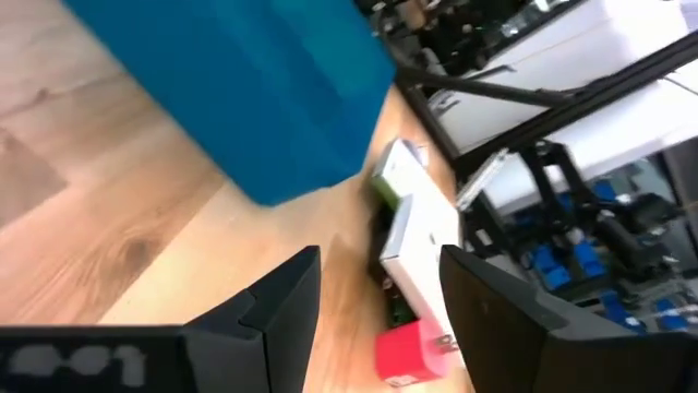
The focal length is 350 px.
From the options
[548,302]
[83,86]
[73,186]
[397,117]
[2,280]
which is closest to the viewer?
[548,302]

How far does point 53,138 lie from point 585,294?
855mm

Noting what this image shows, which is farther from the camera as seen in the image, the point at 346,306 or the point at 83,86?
the point at 346,306

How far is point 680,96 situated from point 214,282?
457.5cm

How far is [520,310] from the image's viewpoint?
6.6cm

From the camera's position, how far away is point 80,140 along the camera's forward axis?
14.8 centimetres

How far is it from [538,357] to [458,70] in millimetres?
2145

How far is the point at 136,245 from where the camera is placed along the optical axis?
0.149 m

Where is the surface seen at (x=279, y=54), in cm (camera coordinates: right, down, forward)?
(-6.9, -13.9, 33.6)

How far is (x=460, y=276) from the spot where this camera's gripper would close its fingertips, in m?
0.026

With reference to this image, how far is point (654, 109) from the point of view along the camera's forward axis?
11.163 feet

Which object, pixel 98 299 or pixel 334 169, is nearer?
pixel 98 299

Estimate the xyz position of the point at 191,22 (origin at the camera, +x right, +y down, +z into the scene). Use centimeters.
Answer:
(-7.3, -8.1, 16.0)

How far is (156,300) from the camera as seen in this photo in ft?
0.478

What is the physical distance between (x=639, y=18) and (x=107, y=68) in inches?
174.23

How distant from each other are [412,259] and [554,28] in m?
4.210

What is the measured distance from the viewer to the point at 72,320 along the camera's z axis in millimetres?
120

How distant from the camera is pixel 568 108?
0.622 m

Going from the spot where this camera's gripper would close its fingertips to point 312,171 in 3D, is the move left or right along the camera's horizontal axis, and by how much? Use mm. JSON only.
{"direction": "left", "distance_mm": 32}

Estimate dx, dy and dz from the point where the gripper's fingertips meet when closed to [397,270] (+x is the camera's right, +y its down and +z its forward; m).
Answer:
(0.021, 0.029, 0.131)

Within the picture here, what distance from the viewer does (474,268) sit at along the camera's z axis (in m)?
0.087

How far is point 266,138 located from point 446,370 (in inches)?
7.58

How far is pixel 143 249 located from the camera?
5.93 inches

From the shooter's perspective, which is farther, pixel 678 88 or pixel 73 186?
pixel 678 88

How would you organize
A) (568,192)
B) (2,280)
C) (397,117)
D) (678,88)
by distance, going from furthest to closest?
(678,88) → (568,192) → (397,117) → (2,280)

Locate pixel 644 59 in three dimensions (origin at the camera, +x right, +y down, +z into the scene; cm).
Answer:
(47.4, -22.8, 56.8)

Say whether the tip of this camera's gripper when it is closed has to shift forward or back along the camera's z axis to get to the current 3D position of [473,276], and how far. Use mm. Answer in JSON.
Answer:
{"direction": "back", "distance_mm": 26}
